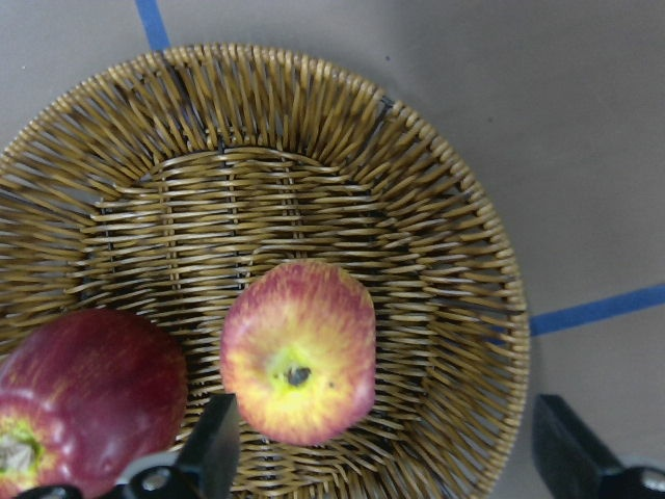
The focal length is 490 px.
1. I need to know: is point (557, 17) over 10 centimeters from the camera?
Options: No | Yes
Yes
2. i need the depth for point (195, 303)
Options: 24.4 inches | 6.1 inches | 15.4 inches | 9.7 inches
9.7 inches
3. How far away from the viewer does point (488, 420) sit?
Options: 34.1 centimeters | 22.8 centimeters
22.8 centimeters
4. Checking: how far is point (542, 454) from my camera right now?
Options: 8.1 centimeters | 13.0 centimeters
13.0 centimeters
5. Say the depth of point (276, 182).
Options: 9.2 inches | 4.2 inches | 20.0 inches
9.2 inches
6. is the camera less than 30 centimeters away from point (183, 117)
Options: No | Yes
Yes
